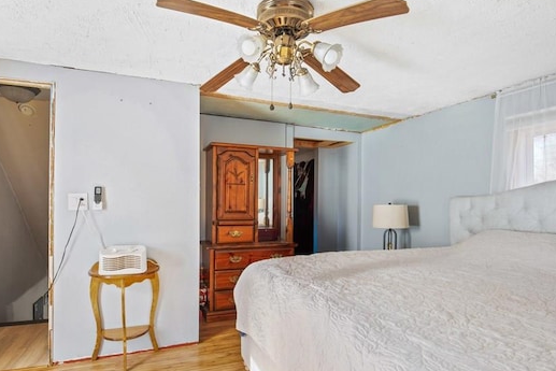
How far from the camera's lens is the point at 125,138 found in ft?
7.96

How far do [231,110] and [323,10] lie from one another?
6.51ft

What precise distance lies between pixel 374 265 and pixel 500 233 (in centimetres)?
107

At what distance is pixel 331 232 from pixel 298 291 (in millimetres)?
3429

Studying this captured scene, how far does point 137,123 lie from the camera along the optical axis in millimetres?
2465

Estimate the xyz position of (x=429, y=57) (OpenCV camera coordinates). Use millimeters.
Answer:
(955, -805, 2113)

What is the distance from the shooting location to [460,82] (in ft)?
8.35

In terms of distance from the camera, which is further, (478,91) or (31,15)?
(478,91)

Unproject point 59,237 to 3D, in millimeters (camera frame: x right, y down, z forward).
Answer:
(-1531, 364, 2231)

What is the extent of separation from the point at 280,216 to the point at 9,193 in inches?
117

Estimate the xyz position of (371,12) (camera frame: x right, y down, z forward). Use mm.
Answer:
(347, -643, 1247)

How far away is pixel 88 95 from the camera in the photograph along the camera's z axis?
7.65 ft

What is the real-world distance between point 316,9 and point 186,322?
2343mm

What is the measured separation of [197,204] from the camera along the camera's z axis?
2.63 metres

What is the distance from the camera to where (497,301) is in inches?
50.9

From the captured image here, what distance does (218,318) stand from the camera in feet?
10.1

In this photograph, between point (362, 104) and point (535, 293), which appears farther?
point (362, 104)

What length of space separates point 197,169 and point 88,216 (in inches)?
33.8

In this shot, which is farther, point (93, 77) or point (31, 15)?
point (93, 77)

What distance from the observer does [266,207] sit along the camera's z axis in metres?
3.72

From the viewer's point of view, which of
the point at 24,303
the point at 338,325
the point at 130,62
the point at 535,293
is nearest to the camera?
the point at 338,325

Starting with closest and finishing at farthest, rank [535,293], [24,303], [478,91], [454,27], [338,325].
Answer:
1. [338,325]
2. [535,293]
3. [454,27]
4. [478,91]
5. [24,303]

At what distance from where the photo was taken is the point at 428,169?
3.32 m
